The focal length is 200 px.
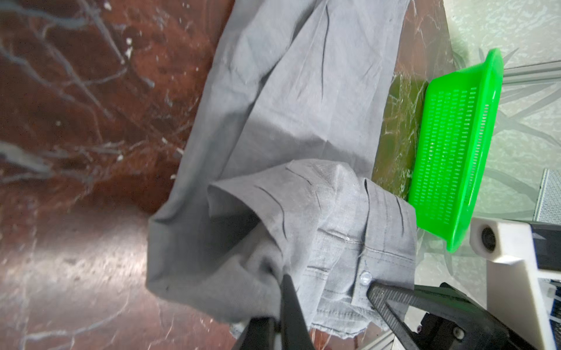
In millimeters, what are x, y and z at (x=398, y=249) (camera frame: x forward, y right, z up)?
(177, 107, -64)

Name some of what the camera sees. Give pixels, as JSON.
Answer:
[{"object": "green mesh basket", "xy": [455, 151]}]

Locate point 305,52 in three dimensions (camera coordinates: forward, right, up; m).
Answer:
(0.169, 0.022, 0.098)

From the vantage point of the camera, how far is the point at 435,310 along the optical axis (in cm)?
15.8

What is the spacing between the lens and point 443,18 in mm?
426

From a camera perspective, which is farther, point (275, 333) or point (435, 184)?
point (435, 184)

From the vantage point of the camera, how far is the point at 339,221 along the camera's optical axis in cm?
15.9

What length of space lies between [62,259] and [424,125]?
1.827 ft

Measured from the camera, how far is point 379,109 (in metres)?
0.270

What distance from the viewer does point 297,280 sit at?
122 mm

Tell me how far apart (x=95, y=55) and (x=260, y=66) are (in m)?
0.097

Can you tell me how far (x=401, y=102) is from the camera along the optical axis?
35.7 cm

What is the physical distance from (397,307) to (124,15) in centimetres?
27.7

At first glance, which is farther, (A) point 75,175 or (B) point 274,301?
(A) point 75,175

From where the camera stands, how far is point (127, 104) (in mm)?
115

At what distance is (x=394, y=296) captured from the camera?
171mm

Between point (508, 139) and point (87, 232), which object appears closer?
point (87, 232)

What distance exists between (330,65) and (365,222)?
14.2cm
